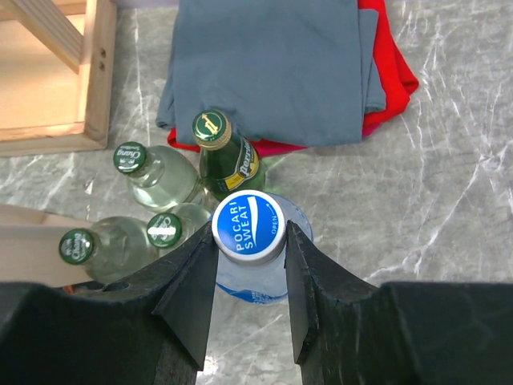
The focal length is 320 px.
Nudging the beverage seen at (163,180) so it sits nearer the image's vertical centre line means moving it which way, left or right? right
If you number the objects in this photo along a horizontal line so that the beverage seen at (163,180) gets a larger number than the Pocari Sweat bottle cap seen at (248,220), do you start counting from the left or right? right
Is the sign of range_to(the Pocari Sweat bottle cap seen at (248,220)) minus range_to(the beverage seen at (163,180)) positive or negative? negative
